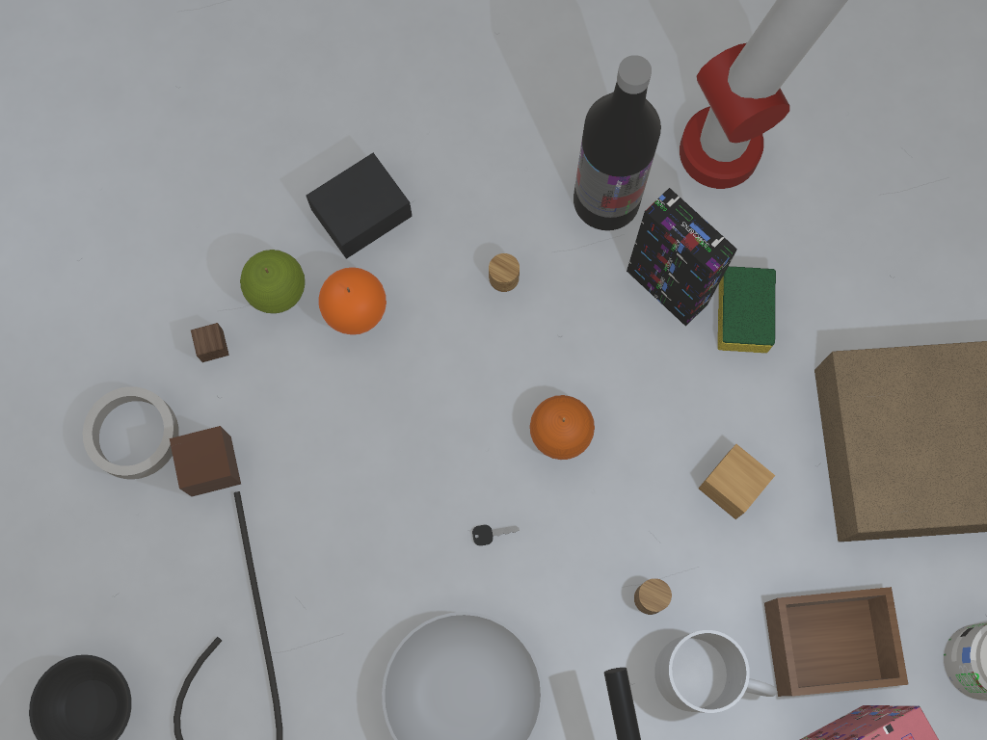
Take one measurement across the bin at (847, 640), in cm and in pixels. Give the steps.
Real size ≈ 12.4 cm
Endpoints: (771, 648), (899, 635)
Apparent size = √((899 - 771)² + (648 - 635)²) = 129 px
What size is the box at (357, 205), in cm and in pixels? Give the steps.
Real size ≈ 9.2 cm
Endpoints: (324, 228), (394, 182)
Apparent size = √((394 - 324)² + (228 - 182)²) = 84 px
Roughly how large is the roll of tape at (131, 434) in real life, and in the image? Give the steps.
Real size ≈ 10.2 cm
Endpoints: (97, 400), (163, 465)
Apparent size = √((163 - 97)² + (465 - 400)²) = 93 px
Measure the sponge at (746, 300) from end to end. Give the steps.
Real size ≈ 9.2 cm
Endpoints: (745, 351), (748, 267)
Apparent size = √((748 - 745)² + (351 - 267)²) = 84 px
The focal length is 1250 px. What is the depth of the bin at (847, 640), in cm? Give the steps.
Depth = focal length × real size / apparent size = 1250 × 12.4 / 129 = 120.2 cm
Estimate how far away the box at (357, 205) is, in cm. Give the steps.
Depth = focal length × real size / apparent size = 1250 × 9.2 / 84 = 136.9 cm
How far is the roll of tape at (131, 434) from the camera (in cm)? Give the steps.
Depth = focal length × real size / apparent size = 1250 × 10.2 / 93 = 137.1 cm
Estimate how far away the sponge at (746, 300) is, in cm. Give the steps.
Depth = focal length × real size / apparent size = 1250 × 9.2 / 84 = 136.9 cm
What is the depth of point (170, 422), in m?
1.331
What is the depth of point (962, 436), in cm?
127.0
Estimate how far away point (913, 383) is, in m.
1.284
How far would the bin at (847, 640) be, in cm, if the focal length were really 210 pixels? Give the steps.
Depth = focal length × real size / apparent size = 210 × 12.4 / 129 = 20.2 cm
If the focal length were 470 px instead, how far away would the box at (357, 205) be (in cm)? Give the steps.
Depth = focal length × real size / apparent size = 470 × 9.2 / 84 = 51.5 cm
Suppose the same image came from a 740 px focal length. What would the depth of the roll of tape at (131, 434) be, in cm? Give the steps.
Depth = focal length × real size / apparent size = 740 × 10.2 / 93 = 81.2 cm
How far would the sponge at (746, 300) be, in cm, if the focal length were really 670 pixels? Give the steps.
Depth = focal length × real size / apparent size = 670 × 9.2 / 84 = 73.4 cm
